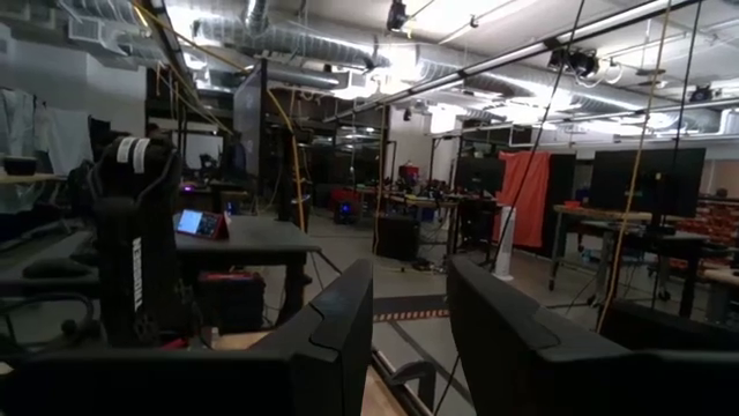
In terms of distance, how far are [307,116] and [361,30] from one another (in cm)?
176.2

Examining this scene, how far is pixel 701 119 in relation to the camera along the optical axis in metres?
4.839

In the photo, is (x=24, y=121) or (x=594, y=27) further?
(x=24, y=121)

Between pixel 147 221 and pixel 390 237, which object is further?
pixel 390 237

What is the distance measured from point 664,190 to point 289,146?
7.024ft

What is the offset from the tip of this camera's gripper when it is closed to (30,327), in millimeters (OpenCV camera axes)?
(-706, 221, 644)

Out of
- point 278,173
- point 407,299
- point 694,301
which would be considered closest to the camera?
point 278,173

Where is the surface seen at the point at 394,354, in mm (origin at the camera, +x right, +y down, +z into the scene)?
(140, 950, 2457)

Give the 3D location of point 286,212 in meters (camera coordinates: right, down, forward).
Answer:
(-0.345, 0.010, 1.505)

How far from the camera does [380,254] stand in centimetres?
498.5

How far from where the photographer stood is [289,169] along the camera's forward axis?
1459 mm

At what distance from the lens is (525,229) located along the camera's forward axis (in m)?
5.197

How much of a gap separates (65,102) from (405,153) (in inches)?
183.28

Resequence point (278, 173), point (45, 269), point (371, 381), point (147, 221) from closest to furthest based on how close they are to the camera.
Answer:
point (147, 221) → point (371, 381) → point (45, 269) → point (278, 173)

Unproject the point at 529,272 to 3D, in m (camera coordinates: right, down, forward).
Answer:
(1.917, 0.767, 4.577)

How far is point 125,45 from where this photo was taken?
462.8cm

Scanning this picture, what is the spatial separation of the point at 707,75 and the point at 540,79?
1.848m

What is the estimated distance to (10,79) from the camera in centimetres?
460.3

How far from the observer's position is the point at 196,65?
16.542 ft

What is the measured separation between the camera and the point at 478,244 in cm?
483.4

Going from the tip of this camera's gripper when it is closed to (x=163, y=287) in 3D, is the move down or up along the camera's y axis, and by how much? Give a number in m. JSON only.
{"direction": "down", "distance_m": 0.093}

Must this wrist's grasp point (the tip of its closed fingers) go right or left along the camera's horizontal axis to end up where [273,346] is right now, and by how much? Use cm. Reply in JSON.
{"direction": "left", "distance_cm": 2.6}

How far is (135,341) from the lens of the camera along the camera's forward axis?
1.522 feet

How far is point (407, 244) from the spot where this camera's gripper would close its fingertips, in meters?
4.701

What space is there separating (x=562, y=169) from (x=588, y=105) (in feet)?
3.248

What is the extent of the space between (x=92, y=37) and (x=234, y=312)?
4.217 meters

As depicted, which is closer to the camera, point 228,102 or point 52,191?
point 52,191
